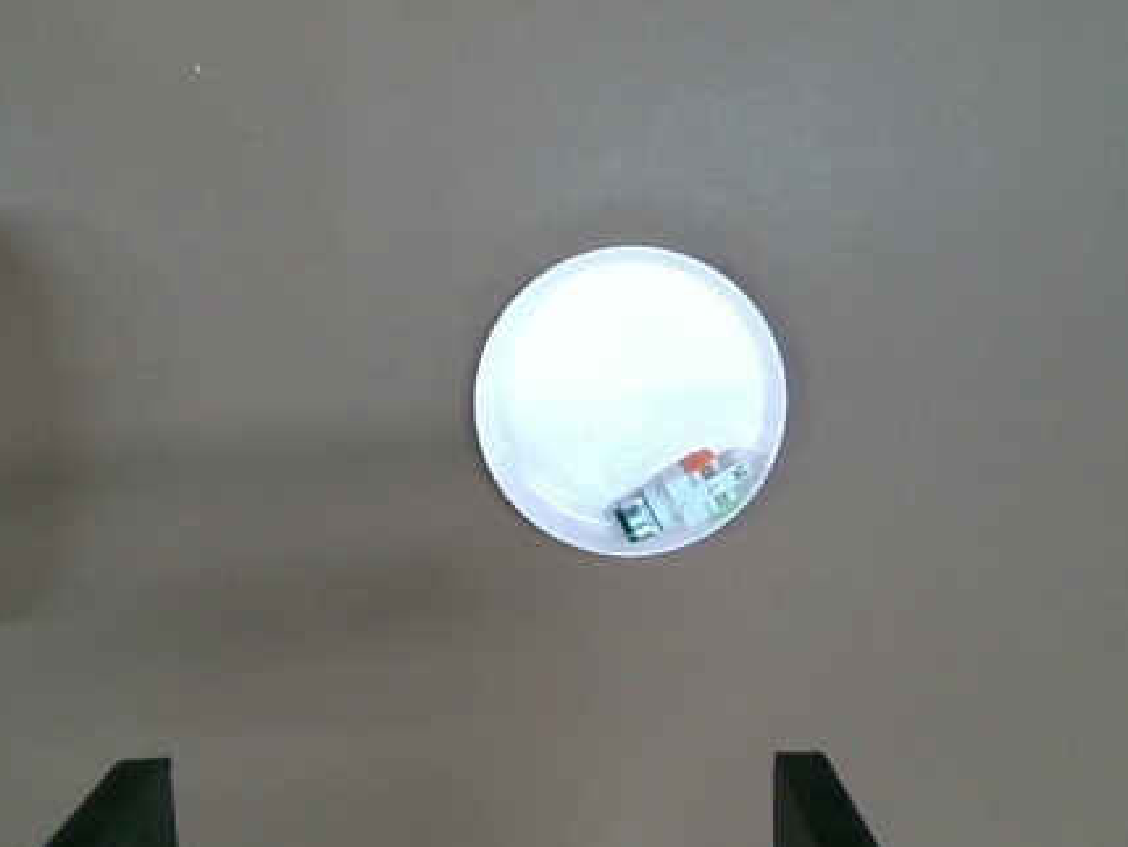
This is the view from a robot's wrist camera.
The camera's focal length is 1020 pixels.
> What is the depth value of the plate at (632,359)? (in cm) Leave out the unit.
61.2
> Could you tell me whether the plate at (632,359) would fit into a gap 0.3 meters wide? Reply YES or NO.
YES
